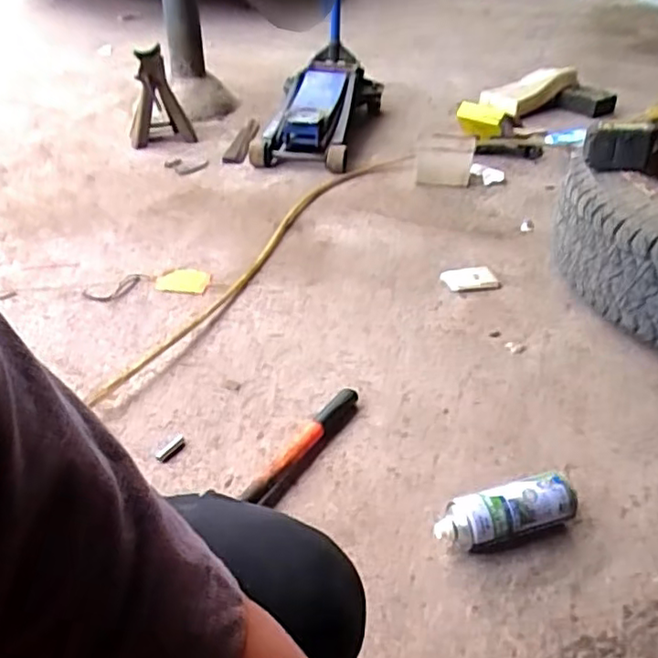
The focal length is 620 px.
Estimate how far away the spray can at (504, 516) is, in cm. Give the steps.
Edge pixels: (432, 533), (575, 491)
Actual size ≈ 19.4 cm
Apparent size = √((575 − 432)² + (533 − 491)²) = 149 px
Distance = focal length × actual size ÷ apparent size = 620 × 19.4 ÷ 149 = 80.7 cm
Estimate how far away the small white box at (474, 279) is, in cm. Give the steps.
Edge pixels: (441, 281), (496, 276)
Actual size ≈ 11.7 cm
Apparent size = √((496 − 441)² + (281 − 276)²) = 55 px
Distance = focal length × actual size ÷ apparent size = 620 × 11.7 ÷ 55 = 131.9 cm
